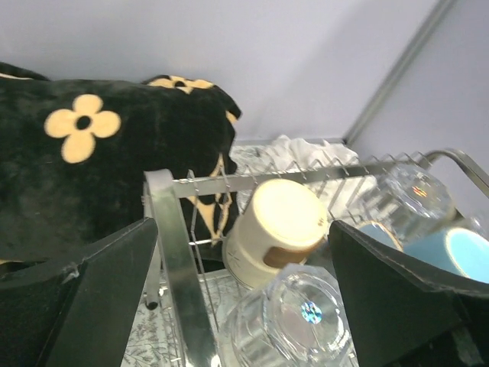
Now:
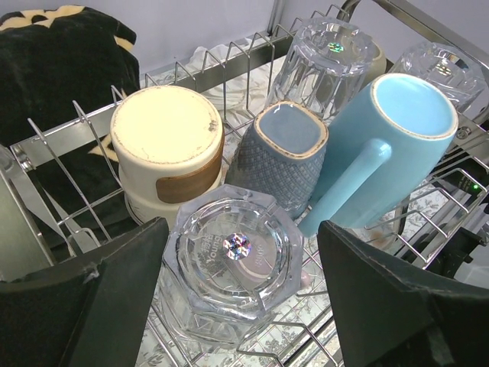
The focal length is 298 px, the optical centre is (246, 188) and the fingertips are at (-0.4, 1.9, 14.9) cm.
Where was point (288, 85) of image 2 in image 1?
[371, 204]
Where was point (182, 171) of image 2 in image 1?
[291, 247]
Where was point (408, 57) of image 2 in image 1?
[478, 217]
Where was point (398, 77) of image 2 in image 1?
[471, 235]
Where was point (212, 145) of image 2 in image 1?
[316, 236]
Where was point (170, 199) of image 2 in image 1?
[270, 262]
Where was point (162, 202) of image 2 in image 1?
[263, 263]
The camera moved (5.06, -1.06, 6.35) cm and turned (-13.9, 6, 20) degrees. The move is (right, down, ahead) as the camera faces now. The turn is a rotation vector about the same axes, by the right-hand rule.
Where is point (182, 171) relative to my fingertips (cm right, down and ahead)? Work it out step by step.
In image 1: (291, 247)
Lens distortion: small
Corrected for the turn = (291, 247) rotated by (13.9, -6, -20) degrees = (264, 162)
Parallax in x = 264 − 182 = 82 px
Pixels from centre = 264 − 246 = 18 px
Depth = (focal length × move right − pixels from centre × move ahead) / parallax = (298 × 5.06 − 18 × 6.35) / 82 = (1507.88 − 114.3) / 82 = 1393.58 / 82 = 17.0 cm
Right of the camera = (x − centre x) × depth / focal length = (182 − 246) × 17.0 / 298 = -3.7 cm
Down from the camera = (y − centre y) × depth / focal length = (171 − 188) × 17.0 / 298 = -1.0 cm
Offset = (right, down, depth) − fingertips = (-3.7, -1.0, 17.0) − (-0.4, 1.9, 14.9) = (-3.3, -2.9, 2.1) cm
Is that point where the fingertips would close? no
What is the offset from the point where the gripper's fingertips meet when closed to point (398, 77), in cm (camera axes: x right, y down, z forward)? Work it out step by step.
In image 1: (471, 235)
Lens distortion: small, but the shift is too small to rely on once the turn is undone
Estimated depth ≈ 19.6 cm
Right of the camera = (x − centre x) × depth / focal length = (398 − 246) × 19.6 / 298 = 10.0 cm
Down from the camera = (y − centre y) × depth / focal length = (77 − 188) × 19.6 / 298 = -7.3 cm
Offset = (right, down, depth) − fingertips = (10.0, -7.3, 19.6) − (-0.4, 1.9, 14.9) = (10.4, -9.2, 4.7) cm
Is that point where the fingertips would close? no
